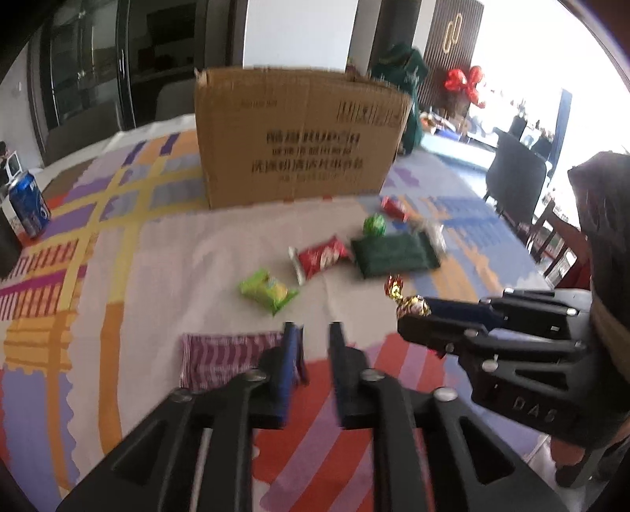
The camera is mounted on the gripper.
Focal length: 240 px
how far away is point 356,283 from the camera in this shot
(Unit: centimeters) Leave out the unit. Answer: 22.5
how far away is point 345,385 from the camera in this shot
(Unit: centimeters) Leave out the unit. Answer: 7.5
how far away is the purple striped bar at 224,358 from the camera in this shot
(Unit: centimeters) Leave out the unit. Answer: 16.4
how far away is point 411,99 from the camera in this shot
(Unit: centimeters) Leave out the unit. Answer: 21.0
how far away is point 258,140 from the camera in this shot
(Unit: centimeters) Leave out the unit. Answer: 21.0
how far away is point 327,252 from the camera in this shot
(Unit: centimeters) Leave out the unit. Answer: 21.9
